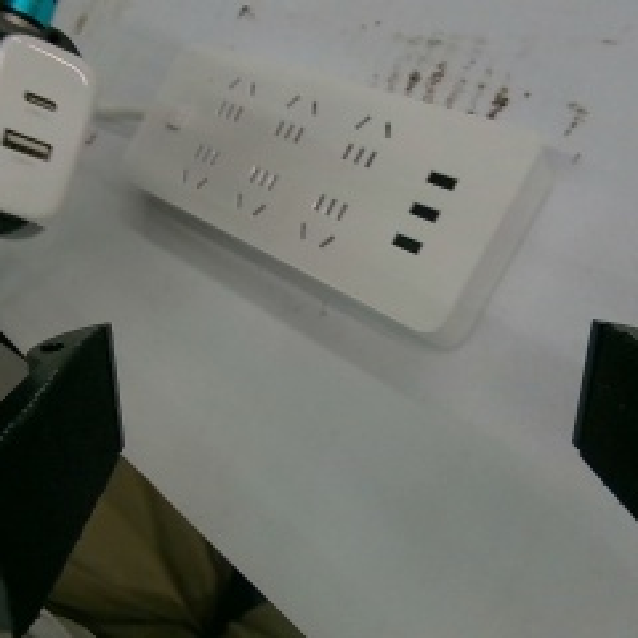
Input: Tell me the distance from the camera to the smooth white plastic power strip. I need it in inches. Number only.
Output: 9.6
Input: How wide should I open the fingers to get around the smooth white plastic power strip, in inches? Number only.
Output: 3.3
